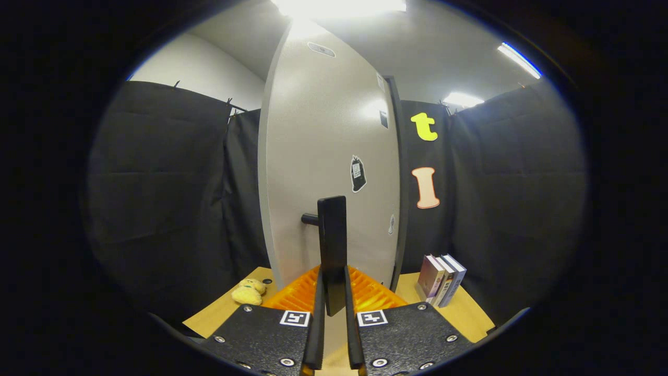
Please report the distance between the lens and point 408,134. Reply in plain English.
Point 408,134 sits about 0.307 m away.
Of the two, point 427,165 and the yellow plush toy at 249,292, which one is farther back? Reply in plain English.
The farther one is point 427,165.
Of point 249,291 and point 418,224, which sits deeper in the scene? Reply in plain English.
Point 418,224 is further.
